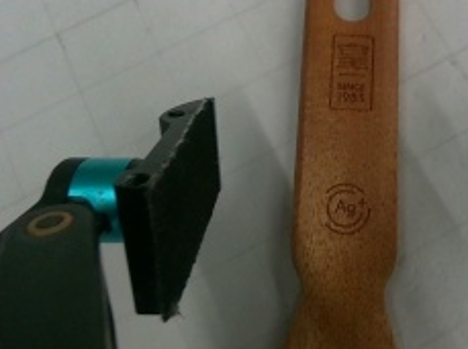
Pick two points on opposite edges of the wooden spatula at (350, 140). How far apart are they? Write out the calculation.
Actual size: about 2.4 cm
Edges: (297, 140), (397, 140)
Size in the image = 397 - 297 = 100 px
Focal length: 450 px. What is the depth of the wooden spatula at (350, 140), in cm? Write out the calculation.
Depth = focal length * actual size / size in the image = 450 * 2.4 / 100 = 10.8 cm
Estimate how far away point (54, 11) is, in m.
0.128
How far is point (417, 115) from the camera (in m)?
0.118
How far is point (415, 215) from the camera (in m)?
0.112
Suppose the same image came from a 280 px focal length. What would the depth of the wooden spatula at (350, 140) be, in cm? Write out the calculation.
Depth = focal length * actual size / size in the image = 280 * 2.4 / 100 = 6.7 cm
